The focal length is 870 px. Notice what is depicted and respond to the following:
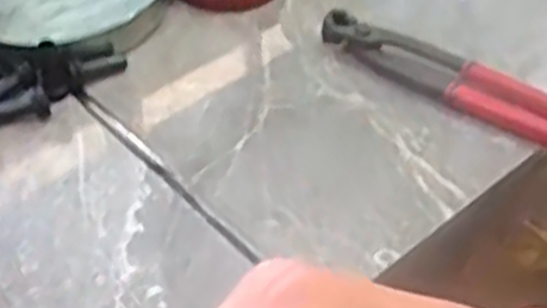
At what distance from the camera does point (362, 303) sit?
6.99 inches

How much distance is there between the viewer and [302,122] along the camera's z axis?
19.94 inches

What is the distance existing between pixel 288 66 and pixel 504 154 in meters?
0.141

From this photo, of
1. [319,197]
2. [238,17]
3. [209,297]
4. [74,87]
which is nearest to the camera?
[209,297]

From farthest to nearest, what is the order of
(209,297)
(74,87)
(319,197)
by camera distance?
(74,87) > (319,197) > (209,297)

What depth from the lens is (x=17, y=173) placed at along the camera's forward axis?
0.475 m

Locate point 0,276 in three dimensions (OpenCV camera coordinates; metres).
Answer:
(-0.133, 0.060, 0.428)

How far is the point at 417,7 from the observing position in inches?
23.08

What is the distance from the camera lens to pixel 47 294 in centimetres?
42.1

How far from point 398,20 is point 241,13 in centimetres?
10.3

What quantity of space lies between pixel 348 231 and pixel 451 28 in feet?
0.633

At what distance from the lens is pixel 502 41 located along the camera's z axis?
1.884 ft

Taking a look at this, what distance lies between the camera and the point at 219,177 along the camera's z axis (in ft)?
1.560

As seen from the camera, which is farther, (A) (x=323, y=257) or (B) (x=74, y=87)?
(B) (x=74, y=87)

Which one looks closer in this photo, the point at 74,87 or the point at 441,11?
the point at 74,87

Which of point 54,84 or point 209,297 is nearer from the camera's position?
point 209,297

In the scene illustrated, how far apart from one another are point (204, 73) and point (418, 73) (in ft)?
0.428

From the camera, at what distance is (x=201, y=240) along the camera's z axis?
1.468 feet

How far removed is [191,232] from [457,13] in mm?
254

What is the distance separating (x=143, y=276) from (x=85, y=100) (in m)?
0.132

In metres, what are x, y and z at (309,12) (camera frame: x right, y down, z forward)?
(0.024, -0.093, 0.579)

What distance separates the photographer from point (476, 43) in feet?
1.864

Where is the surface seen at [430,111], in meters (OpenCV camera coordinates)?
(0.092, -0.025, 0.512)
